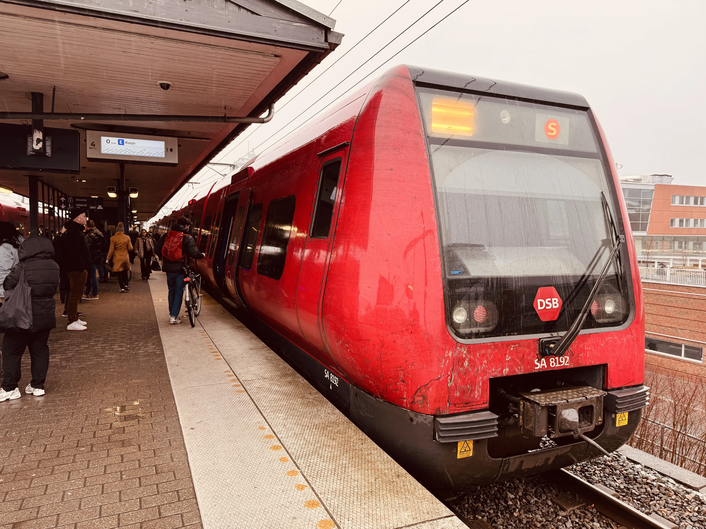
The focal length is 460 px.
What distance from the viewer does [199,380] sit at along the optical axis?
15.6 feet

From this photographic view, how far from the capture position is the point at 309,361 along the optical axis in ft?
15.2

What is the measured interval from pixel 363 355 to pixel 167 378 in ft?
9.41

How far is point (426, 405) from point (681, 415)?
16645mm

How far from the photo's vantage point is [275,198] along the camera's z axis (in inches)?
210

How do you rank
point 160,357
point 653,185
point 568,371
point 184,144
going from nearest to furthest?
point 568,371, point 160,357, point 184,144, point 653,185

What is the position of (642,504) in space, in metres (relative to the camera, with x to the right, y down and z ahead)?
(2.27, 1.89, 3.59)

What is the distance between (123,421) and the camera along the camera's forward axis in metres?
3.77

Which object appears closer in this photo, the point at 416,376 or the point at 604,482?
the point at 416,376

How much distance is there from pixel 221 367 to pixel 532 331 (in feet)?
11.5

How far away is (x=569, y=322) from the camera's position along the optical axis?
3.17 m

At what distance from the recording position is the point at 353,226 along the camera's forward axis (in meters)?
3.12

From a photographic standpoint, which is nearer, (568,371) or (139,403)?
(568,371)

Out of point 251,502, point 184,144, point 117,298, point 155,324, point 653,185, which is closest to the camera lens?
point 251,502

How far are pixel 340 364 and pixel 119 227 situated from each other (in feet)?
33.1

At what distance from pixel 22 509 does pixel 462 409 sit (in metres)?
2.58

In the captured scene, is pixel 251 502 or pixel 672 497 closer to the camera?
pixel 251 502

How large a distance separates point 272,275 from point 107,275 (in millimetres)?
13061

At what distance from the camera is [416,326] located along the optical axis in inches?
109

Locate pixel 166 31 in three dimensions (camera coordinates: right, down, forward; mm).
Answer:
(-1647, -2053, 4035)

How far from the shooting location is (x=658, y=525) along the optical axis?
301 cm

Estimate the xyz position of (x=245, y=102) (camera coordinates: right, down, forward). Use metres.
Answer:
(-1.47, -2.20, 6.22)

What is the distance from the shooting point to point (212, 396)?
168 inches
